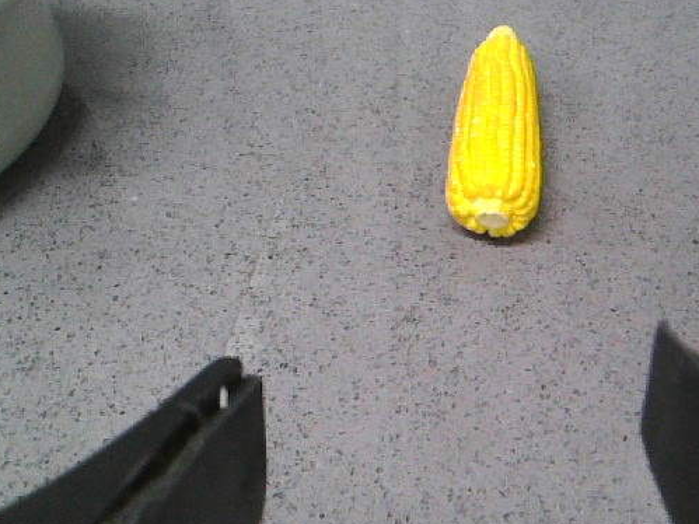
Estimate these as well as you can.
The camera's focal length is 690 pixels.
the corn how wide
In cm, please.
approximately 4.8 cm
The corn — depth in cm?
approximately 37.0 cm
